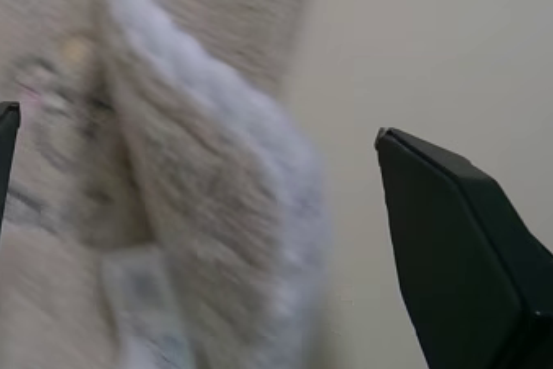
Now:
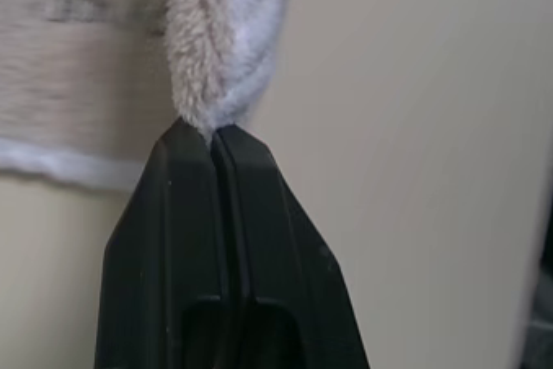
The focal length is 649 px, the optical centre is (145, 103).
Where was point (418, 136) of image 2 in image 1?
out of view
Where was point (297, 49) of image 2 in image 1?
out of view
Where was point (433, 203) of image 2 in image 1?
out of view
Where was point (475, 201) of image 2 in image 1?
out of view
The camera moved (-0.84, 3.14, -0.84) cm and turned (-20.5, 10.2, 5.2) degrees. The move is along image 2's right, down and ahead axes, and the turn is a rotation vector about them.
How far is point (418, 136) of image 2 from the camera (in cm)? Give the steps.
Match in image 1: out of view, so can't triangulate
Depth by eye ≈ 18.8 cm
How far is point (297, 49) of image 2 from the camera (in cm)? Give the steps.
Match in image 1: out of view, so can't triangulate
Depth by eye ≈ 18.9 cm
